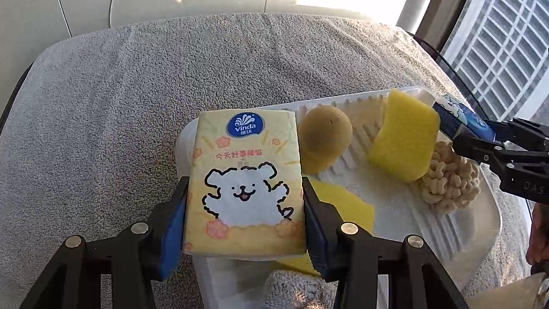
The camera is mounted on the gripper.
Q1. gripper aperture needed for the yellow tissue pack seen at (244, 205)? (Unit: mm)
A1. I'd put it at 50 mm.

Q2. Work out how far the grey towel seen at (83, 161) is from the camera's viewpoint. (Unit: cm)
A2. Approximately 16.1 cm.

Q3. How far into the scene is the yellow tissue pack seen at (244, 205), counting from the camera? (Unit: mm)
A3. About 95 mm.

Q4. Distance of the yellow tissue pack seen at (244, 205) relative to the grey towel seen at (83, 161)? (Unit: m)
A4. Best guess: 0.149 m.

